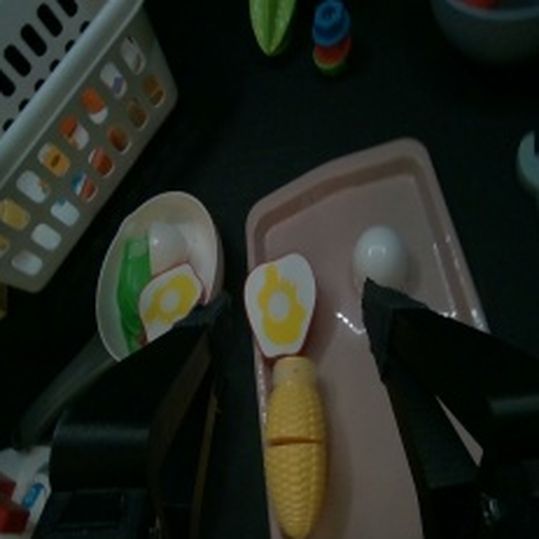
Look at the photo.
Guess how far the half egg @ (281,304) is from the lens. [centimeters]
26.3 cm
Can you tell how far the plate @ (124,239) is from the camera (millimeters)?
333 mm
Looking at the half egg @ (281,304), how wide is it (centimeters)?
4.9 cm
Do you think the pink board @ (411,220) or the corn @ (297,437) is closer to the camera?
The corn
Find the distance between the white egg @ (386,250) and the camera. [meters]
0.242 m
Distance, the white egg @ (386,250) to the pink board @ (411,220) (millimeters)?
41 mm
